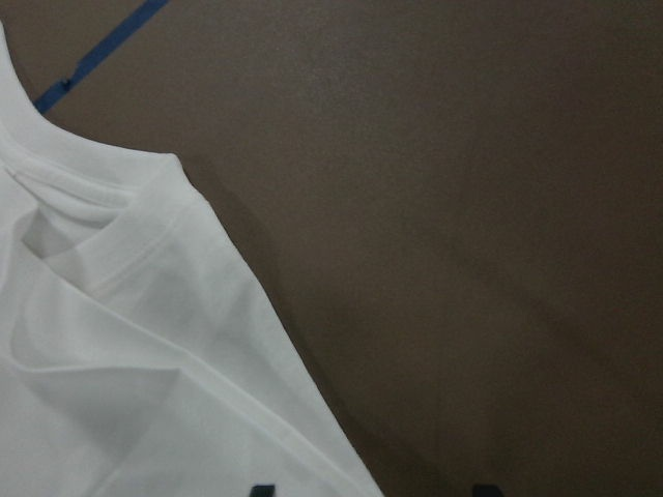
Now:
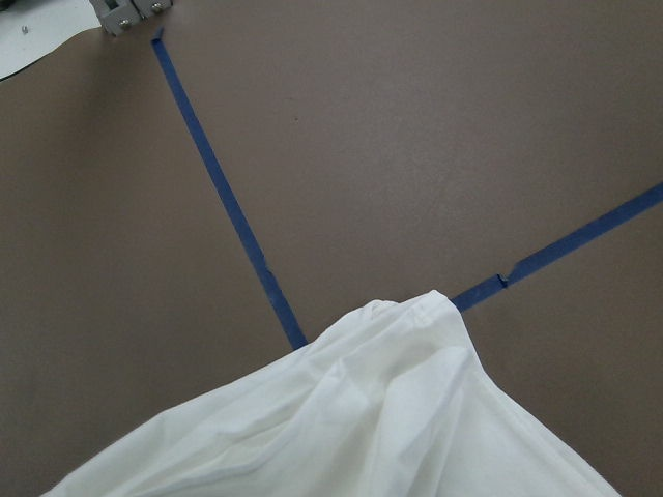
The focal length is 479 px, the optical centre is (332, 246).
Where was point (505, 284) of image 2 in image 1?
[67, 87]
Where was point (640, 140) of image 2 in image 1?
out of view
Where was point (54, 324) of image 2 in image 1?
out of view
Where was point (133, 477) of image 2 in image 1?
out of view
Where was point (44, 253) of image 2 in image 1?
out of view
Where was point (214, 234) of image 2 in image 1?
out of view
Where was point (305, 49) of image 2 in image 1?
out of view
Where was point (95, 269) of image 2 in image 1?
out of view
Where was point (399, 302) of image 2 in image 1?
out of view
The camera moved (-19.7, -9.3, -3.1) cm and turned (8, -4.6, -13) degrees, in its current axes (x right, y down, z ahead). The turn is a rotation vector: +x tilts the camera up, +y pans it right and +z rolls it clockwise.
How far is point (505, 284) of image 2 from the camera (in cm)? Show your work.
Match in image 1: (67, 87)
Lens distortion: small
Without the rotation = (67, 87) rotated by (-8, 4.6, 13) degrees = (156, 116)
Shift in x = 156 - 505 = -349 px
Pixels from centre = 156 - 332 = -176 px
Depth = (focal length × move right - pixels from centre × move ahead) / shift = (479 × (-19.7) - (-176) × (-3.1)) / (-349) = (-9436.3 - 545.6) / (-349) = -9981.9 / (-349) = 28.6 cm
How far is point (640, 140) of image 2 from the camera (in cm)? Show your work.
Match in image 1: out of view, so can't triangulate
Depth ≈ 30.5 cm
